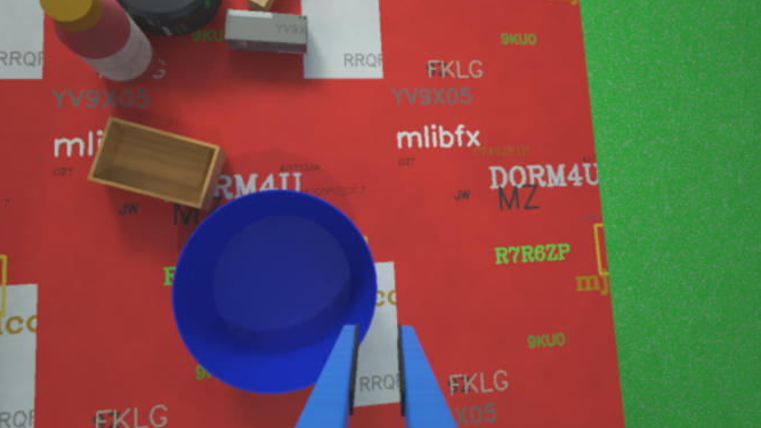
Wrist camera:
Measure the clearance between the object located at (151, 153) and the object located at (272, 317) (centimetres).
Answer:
2.0
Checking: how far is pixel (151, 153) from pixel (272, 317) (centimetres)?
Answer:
16.3
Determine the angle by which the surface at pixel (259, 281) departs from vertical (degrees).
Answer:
90
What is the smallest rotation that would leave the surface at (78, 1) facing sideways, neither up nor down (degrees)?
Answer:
90
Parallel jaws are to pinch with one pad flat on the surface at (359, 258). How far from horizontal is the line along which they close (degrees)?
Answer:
14
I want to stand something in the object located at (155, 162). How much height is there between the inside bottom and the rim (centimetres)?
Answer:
2.5
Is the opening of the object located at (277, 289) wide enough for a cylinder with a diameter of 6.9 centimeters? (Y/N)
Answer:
Y.
